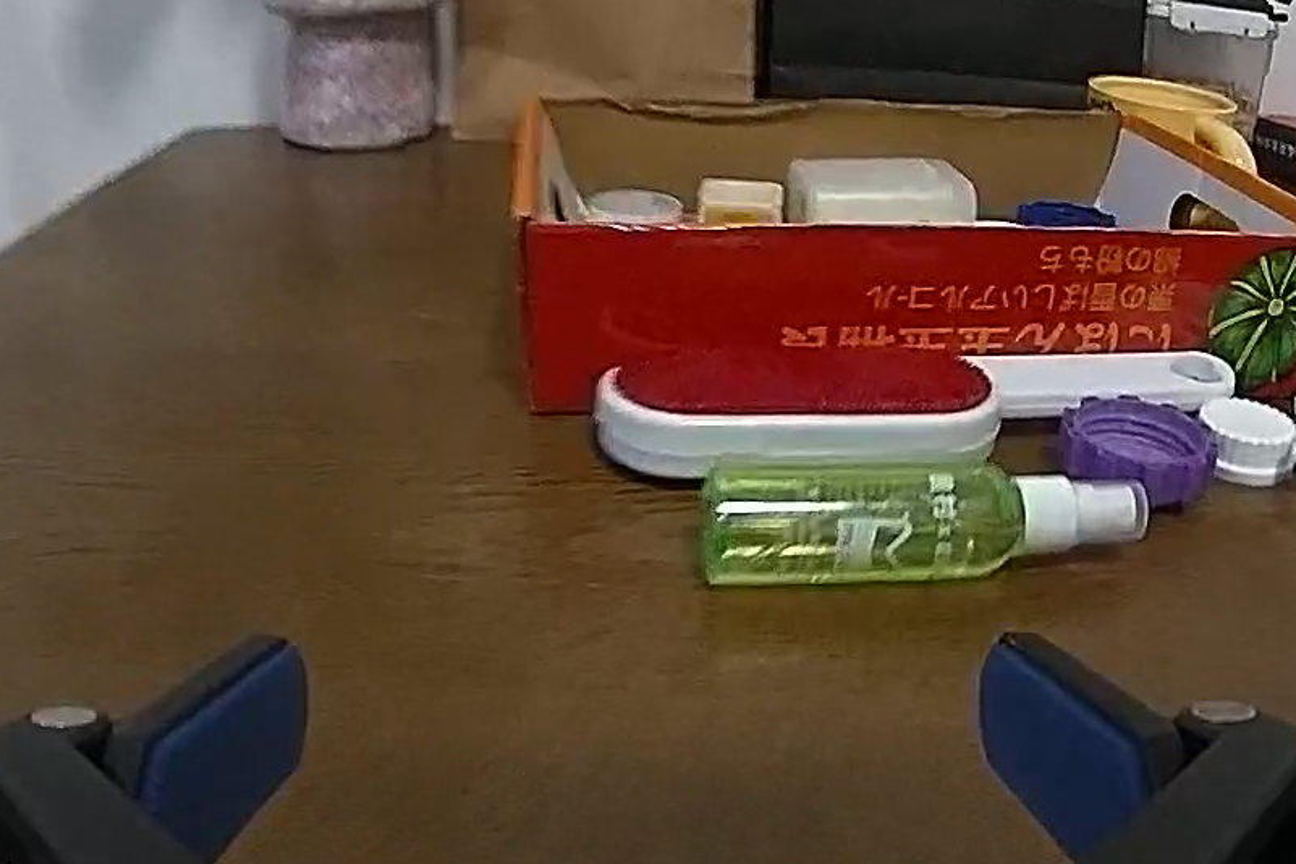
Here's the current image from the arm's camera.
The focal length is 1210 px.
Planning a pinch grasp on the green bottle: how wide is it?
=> 3.1 cm
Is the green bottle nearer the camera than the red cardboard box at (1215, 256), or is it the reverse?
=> The green bottle
